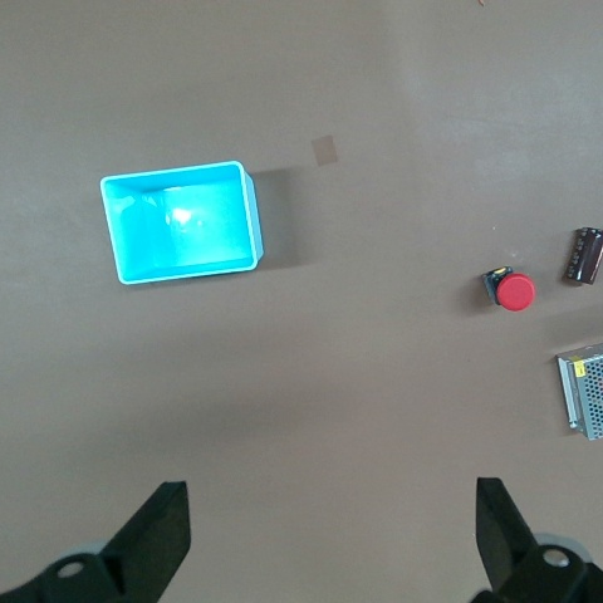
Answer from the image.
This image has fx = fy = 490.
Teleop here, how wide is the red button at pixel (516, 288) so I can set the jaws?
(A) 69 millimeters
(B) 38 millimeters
(B)

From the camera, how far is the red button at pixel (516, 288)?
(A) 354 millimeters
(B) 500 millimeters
(B)

